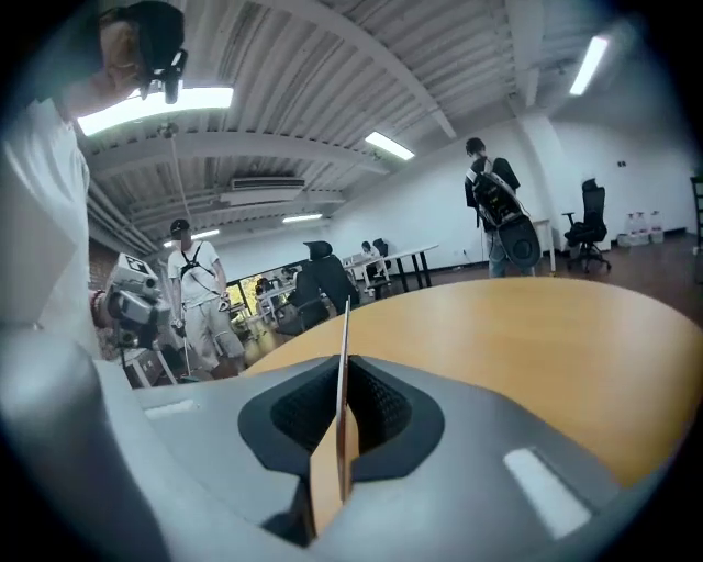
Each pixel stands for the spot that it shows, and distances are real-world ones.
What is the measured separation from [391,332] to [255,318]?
4.91m

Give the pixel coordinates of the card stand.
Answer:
[344,363]

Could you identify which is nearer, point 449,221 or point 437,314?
point 437,314

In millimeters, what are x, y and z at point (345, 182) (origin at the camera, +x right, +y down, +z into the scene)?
(-158, -2740, 4456)

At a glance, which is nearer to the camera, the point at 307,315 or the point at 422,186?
the point at 307,315

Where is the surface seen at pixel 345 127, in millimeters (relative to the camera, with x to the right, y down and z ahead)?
(-93, -2556, 2279)

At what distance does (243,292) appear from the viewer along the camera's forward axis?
4.49m

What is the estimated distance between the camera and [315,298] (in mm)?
1922

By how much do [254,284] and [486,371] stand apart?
5.45 meters

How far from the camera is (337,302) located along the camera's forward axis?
133.2 centimetres

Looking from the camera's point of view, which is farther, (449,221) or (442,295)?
(449,221)

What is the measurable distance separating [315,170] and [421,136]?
2531 mm

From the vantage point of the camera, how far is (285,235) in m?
5.06

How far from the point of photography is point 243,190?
2.58 metres

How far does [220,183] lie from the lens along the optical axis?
2484 mm

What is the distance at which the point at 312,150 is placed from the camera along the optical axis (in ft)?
7.89

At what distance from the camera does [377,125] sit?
237.1 centimetres

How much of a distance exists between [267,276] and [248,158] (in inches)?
131.97
